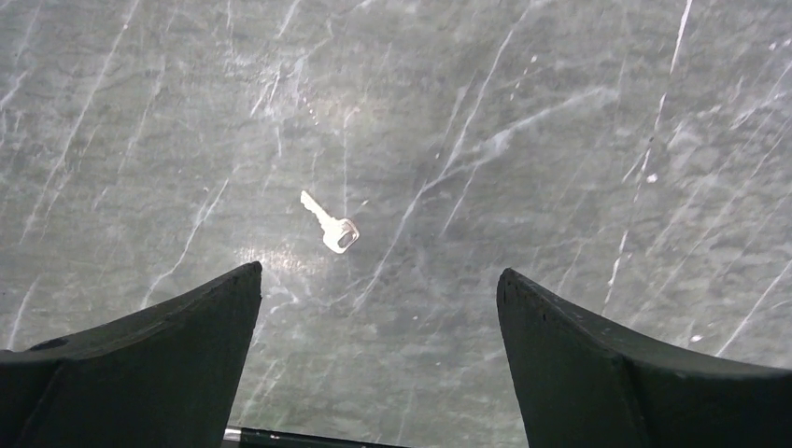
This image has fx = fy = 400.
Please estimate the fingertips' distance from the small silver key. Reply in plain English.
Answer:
roughly 6.2 inches
